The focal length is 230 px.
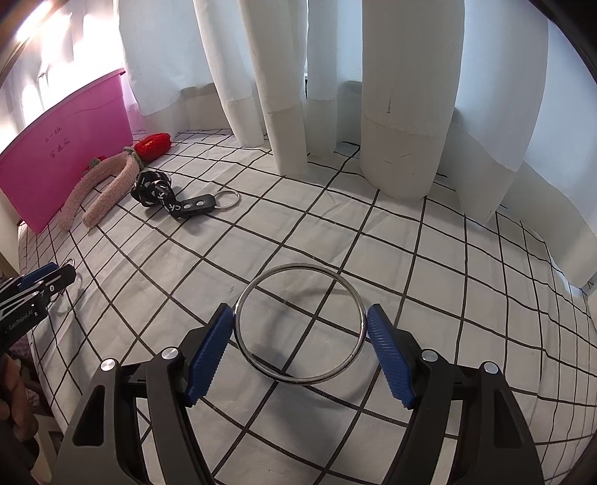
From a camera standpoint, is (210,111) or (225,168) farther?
(210,111)

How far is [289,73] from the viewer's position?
159 mm

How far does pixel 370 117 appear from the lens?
16.9 cm

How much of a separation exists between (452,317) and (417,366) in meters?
0.084

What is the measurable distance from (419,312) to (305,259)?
0.085 metres

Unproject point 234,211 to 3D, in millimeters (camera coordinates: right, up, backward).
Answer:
(-57, 28, -198)

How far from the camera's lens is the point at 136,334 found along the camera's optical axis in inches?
4.75

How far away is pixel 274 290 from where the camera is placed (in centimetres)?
14.4

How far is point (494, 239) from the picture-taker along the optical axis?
16.7cm

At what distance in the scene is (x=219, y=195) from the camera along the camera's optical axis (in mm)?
215

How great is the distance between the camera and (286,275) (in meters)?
0.151

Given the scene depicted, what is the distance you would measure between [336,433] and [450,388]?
6.9cm

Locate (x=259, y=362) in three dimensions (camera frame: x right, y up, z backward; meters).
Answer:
(-0.022, -0.066, -0.114)

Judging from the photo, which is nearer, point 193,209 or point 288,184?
point 193,209

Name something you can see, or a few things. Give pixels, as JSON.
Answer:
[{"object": "plain silver ring", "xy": [300, 324]}]

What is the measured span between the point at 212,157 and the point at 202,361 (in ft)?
0.862

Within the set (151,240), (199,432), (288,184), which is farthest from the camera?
(288,184)

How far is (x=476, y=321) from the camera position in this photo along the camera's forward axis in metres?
0.117
